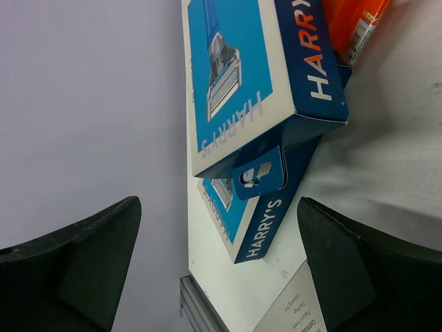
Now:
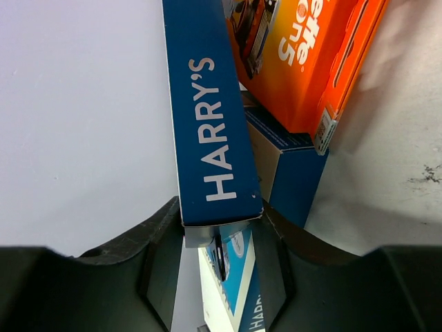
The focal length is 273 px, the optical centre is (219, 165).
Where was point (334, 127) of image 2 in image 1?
[370, 33]
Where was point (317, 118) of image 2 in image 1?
[349, 31]
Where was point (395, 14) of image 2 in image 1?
out of view
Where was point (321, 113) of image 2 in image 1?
[355, 25]
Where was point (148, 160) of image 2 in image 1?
[143, 108]
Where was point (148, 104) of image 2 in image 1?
[146, 50]
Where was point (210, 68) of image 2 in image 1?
out of view
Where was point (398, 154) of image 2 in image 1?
[427, 62]
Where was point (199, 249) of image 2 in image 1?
[190, 200]
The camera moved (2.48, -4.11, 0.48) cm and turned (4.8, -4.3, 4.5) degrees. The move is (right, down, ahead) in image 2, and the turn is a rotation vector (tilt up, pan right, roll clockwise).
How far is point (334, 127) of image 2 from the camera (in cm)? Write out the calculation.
Match in image 1: (370, 33)
Lens distortion: small
Corrected for the turn = (370, 33) rotated by (-4.8, 4.3, -4.5) degrees = (381, 43)
Shift in y = 43 - 127 = -84 px
Pixels from centre = 43 - 165 = -122 px
Depth = (focal length * move down - pixels from centre * move ahead) / shift = (273 * (-4.11) - (-122) * 0.48) / (-84) = (-1122.03 - (-58.56)) / (-84) = -1063.47 / (-84) = 12.7 cm
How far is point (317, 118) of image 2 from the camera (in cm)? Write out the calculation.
Match in image 1: (349, 31)
Lens distortion: small
Corrected for the turn = (349, 31) rotated by (-4.8, 4.3, -4.5) degrees = (359, 44)
Shift in y = 44 - 118 = -74 px
Pixels from centre = 44 - 165 = -121 px
Depth = (focal length * move down - pixels from centre * move ahead) / shift = (273 * (-4.11) - (-121) * 0.48) / (-74) = (-1122.03 - (-58.08)) / (-74) = -1063.95 / (-74) = 14.4 cm
